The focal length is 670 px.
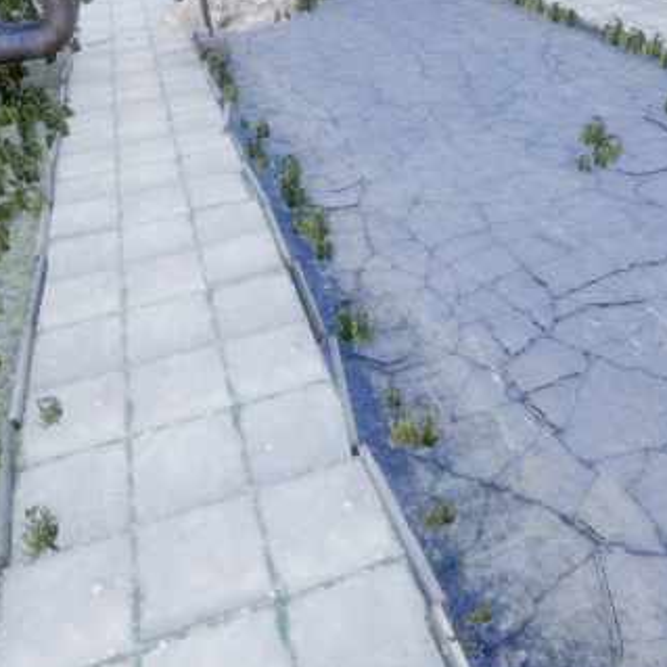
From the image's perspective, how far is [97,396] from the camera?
23.2ft

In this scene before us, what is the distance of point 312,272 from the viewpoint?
8.32m

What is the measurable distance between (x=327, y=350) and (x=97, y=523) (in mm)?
2672

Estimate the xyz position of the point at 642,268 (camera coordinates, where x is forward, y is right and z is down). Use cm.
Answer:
(777, 367, -80)

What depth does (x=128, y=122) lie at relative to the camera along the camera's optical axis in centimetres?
1258

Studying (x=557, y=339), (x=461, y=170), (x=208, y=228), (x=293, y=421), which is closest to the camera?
(x=293, y=421)

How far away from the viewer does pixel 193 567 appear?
18.3 ft

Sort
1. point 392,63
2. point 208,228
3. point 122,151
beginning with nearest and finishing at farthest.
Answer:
point 208,228, point 122,151, point 392,63

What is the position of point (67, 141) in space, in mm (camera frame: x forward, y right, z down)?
(12125, -4903, -3605)

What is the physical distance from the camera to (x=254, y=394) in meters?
6.89

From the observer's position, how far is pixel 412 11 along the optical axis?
16.9 m

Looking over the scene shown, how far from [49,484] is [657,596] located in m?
5.00

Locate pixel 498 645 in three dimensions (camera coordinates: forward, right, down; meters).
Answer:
(4.93, 1.13, 2.06)

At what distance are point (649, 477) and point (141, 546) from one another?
13.7 ft

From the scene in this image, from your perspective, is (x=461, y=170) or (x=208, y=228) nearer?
(x=208, y=228)

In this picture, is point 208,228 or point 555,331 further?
point 208,228

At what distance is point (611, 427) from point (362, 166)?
5839mm

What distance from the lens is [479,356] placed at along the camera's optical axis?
274 inches

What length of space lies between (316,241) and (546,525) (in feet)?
14.9

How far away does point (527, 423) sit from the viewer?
20.6ft

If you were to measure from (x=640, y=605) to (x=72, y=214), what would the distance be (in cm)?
860

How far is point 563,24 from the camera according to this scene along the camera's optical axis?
15.0m

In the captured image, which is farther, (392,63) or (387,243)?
(392,63)
